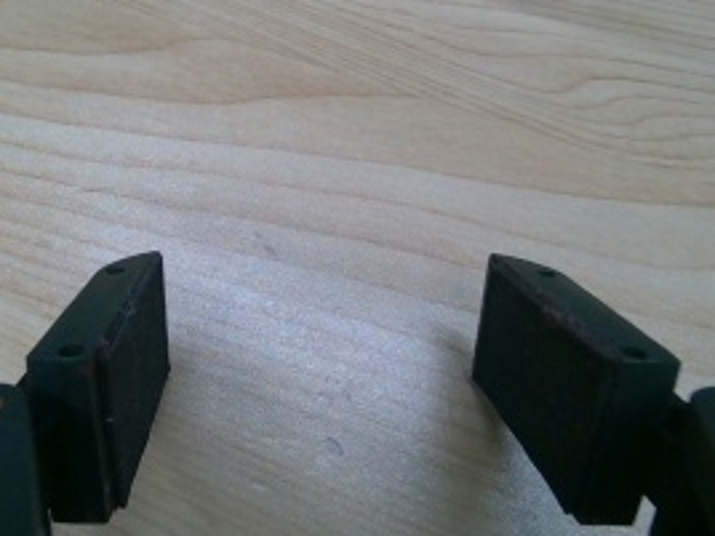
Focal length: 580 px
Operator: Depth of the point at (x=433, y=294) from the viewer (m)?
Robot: 0.118
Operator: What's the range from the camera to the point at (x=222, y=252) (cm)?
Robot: 11.7
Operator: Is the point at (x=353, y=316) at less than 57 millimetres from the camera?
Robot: No
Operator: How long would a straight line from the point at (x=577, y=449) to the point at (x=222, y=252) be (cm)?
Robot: 7.3
